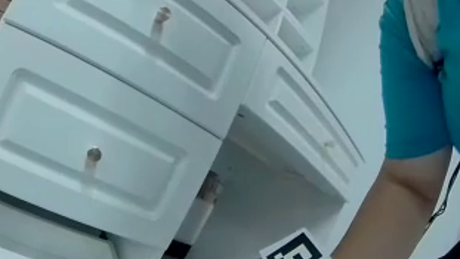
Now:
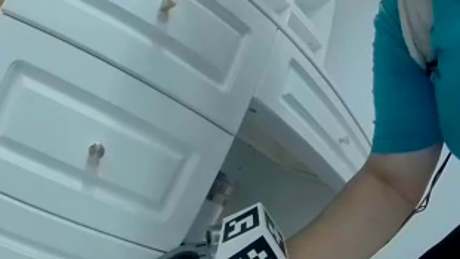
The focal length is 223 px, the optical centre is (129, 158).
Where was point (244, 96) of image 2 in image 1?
[233, 103]
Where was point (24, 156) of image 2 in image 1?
[26, 158]
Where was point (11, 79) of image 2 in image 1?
[13, 85]
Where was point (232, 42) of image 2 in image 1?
[223, 52]
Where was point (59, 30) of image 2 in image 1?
[60, 40]
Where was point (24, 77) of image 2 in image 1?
[26, 84]
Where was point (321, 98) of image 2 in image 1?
[307, 104]
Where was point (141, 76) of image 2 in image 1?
[136, 84]
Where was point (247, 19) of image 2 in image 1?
[237, 30]
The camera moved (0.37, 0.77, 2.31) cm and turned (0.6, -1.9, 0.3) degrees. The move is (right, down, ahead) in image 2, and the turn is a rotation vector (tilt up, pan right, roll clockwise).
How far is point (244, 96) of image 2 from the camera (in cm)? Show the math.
Match in image 1: (233, 103)
Lens distortion: too large to triangulate
Estimated depth ≈ 32.4 cm
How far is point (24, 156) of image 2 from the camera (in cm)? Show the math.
Match in image 1: (26, 158)
Lens distortion: too large to triangulate
Estimated depth ≈ 28.0 cm
